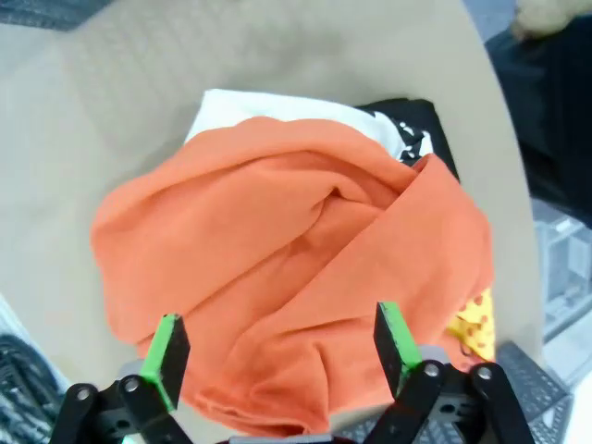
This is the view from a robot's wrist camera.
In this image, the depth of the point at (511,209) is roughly 305 mm.
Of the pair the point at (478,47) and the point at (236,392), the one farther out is the point at (478,47).
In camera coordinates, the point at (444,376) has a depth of 87 mm.
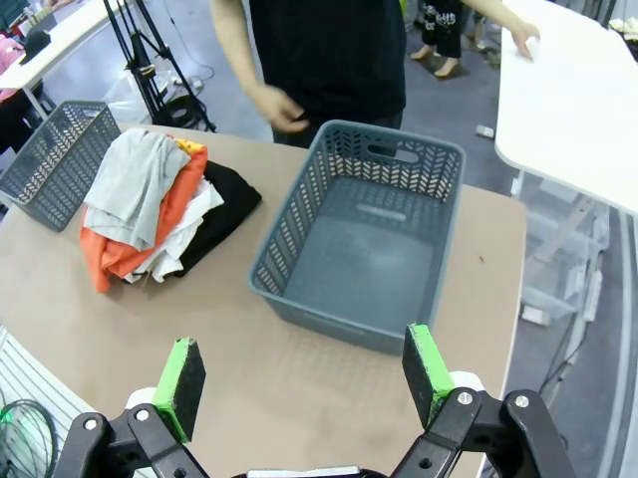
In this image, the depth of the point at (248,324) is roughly 531 mm.
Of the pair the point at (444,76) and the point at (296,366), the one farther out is the point at (444,76).
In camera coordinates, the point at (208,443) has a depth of 445 mm.
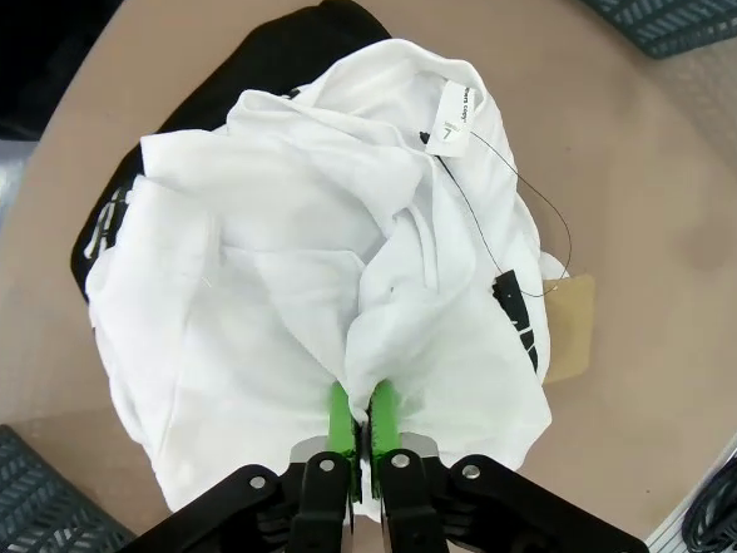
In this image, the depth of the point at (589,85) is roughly 247 mm.
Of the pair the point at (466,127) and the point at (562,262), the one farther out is the point at (562,262).
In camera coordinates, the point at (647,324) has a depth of 272 mm.
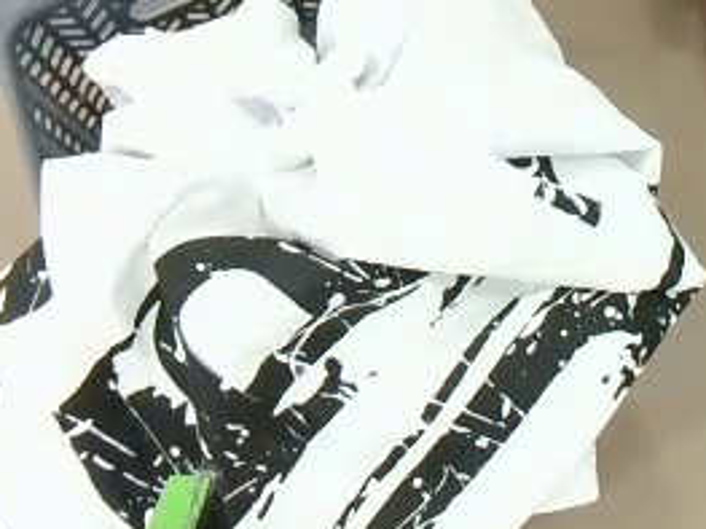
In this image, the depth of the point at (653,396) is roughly 529 mm.
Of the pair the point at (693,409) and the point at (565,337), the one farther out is the point at (693,409).
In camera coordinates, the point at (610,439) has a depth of 527 mm.
